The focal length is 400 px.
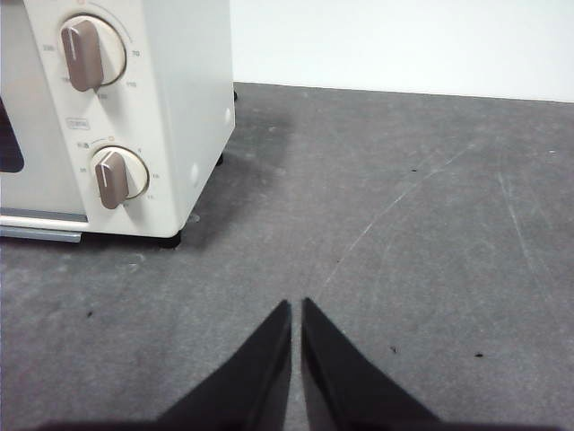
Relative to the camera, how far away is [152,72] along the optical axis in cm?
22.4

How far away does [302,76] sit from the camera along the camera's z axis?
0.679 metres

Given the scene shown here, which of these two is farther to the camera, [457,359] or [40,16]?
[457,359]

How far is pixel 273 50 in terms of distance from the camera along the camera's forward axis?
0.660m

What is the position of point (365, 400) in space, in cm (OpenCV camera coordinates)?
(1.2, 3.2, 7.0)

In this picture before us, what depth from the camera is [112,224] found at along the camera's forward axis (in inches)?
11.21

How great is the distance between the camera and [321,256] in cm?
32.1

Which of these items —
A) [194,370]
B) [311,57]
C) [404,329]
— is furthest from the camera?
[311,57]

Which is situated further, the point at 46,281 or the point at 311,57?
the point at 311,57

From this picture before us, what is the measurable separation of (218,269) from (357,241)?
0.384 feet

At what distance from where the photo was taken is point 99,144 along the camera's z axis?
9.81 inches

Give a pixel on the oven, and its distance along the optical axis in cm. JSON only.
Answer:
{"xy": [178, 108], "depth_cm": 26.3}

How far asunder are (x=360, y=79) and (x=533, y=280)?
463 millimetres

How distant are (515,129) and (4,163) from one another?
58.5 cm

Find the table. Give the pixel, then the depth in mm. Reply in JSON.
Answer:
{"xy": [431, 224], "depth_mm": 363}

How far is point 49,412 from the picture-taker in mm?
207

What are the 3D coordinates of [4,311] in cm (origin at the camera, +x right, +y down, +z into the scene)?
(-18.6, 6.2, 26.0)

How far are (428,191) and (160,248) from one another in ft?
0.864

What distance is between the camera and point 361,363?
0.272ft
